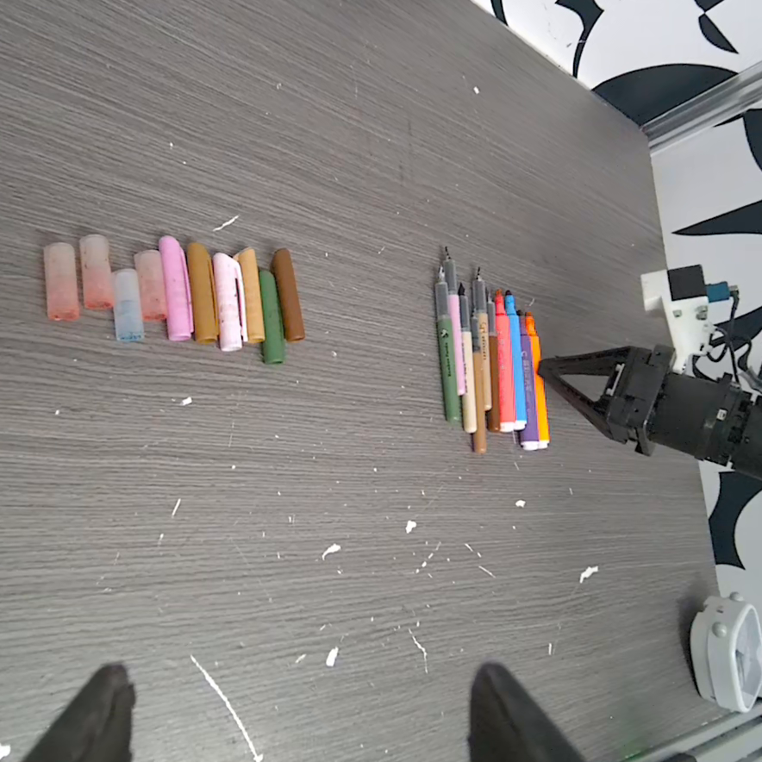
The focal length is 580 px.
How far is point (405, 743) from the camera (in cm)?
38.9
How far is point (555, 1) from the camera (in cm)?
67.9
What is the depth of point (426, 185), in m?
0.519
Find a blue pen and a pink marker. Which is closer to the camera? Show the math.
Blue pen: pixel (520, 421), depth: about 50.9 cm
Pink marker: pixel (175, 274), depth: about 34.4 cm
Comparison: 34.4 < 50.9
Closer to the camera: pink marker
